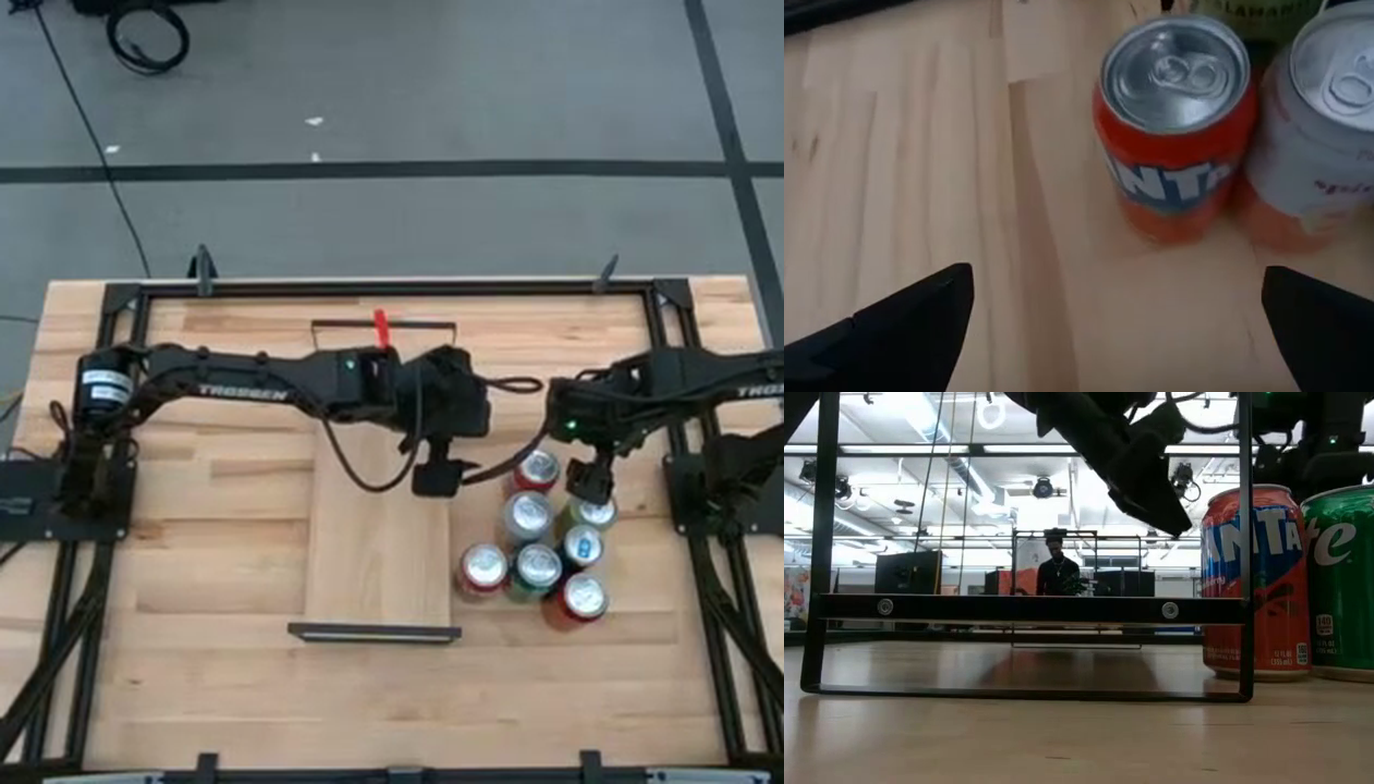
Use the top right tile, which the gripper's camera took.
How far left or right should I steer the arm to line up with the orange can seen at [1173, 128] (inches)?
right by 0.8 in
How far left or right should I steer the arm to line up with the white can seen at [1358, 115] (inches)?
right by 3.2 in
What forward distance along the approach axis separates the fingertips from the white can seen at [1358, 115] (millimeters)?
48 mm
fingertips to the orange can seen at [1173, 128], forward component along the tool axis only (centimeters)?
5.5 cm
